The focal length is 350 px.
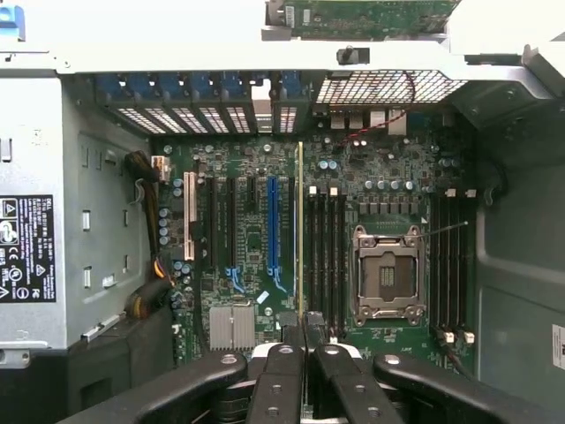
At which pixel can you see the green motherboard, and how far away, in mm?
(257, 239), 352 mm

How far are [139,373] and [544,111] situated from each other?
1.157 feet

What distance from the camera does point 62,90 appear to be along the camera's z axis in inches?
8.08

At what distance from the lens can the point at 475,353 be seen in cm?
35.4

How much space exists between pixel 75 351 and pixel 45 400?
0.102 ft

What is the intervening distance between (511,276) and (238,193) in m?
0.26

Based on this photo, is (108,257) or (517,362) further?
(517,362)

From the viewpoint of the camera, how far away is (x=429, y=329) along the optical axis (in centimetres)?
35.5

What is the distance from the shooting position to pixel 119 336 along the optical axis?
0.24 m

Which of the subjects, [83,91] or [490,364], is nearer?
[83,91]

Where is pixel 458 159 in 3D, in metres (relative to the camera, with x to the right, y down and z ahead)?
(0.181, -0.058, 0.352)

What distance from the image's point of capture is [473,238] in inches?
13.97

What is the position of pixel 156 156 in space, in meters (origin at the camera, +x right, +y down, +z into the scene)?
(-0.117, -0.056, 0.326)

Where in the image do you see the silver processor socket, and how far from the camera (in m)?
[387, 275], 0.351 m

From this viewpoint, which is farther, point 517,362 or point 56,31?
point 56,31

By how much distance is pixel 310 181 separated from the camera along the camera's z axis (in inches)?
13.86

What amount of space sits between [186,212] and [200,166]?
0.05 m

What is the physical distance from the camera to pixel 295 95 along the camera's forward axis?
0.794 ft

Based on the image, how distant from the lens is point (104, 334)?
24.1 centimetres
